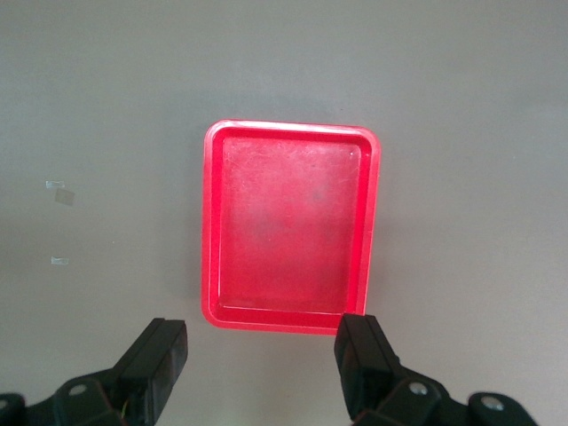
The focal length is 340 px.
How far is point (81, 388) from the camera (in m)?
0.124
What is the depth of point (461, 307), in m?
0.576
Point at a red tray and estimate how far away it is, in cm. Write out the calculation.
Location: (290, 188)
Edges: (281, 331), (294, 123)
Size in pixels = √((294 − 281)² + (331 − 123)²) = 208 px
Actual size ≈ 33.2 cm
Distance = focal length × actual size ÷ size in pixels = 340 × 33.2 ÷ 208 = 54.3 cm
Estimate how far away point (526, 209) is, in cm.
54.7
